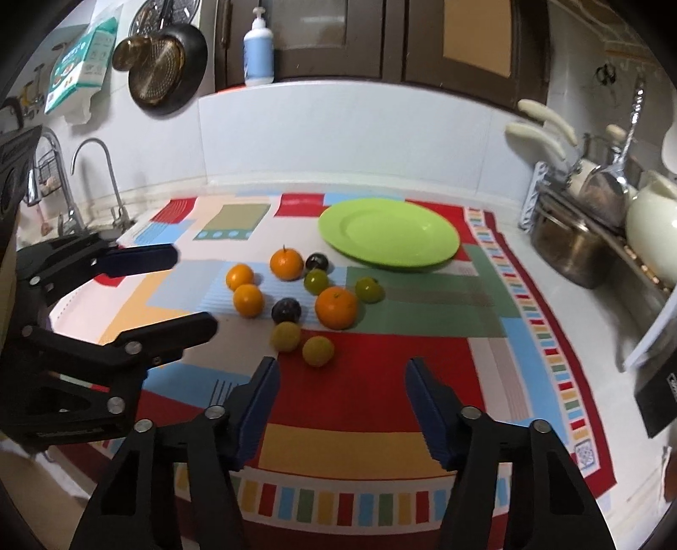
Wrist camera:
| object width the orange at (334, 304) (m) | 0.040 |
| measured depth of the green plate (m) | 0.400 |
